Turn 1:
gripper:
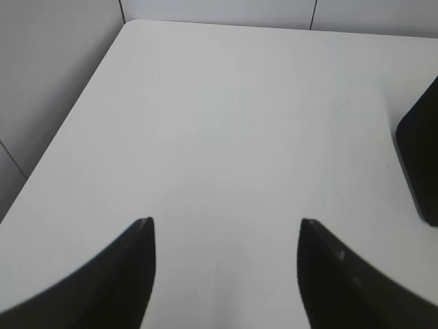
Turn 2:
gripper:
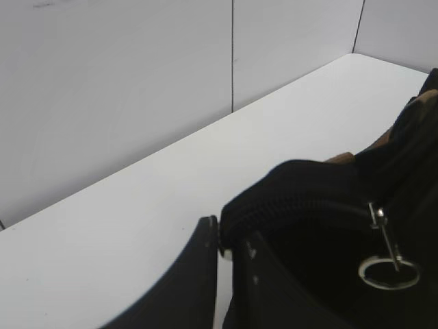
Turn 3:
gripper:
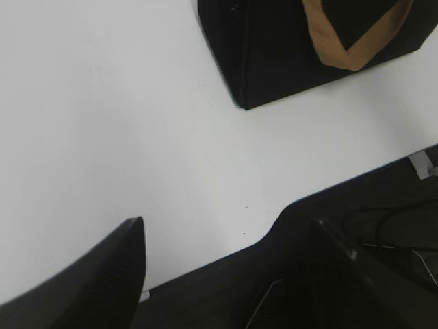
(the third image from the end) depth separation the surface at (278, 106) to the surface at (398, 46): 12.6 cm.
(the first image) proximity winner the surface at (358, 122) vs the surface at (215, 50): The surface at (358, 122).
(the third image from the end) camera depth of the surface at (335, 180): 38.5 cm.
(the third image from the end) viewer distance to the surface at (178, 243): 32.7 cm.
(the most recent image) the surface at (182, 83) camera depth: 43.4 cm.
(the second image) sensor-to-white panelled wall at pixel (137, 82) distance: 47.4 cm.
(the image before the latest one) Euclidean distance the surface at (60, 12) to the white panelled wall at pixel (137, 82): 13.1 cm.
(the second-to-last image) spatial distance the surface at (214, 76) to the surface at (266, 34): 12.9 cm.
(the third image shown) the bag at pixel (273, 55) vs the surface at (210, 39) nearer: The bag at pixel (273, 55).
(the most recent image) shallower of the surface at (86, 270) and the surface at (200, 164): The surface at (86, 270).
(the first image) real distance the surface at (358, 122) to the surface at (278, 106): 10.8 cm.
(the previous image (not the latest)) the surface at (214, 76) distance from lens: 56.8 cm.
